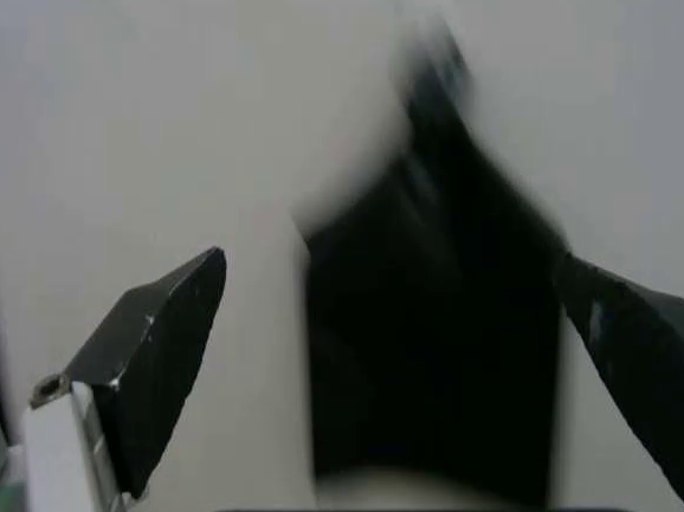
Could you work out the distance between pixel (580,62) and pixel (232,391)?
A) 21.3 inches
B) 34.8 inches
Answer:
A
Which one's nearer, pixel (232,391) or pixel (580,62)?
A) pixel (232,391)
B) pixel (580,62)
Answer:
B
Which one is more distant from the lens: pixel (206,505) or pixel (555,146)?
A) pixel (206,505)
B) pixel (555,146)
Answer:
A
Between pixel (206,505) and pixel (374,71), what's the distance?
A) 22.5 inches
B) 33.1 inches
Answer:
A
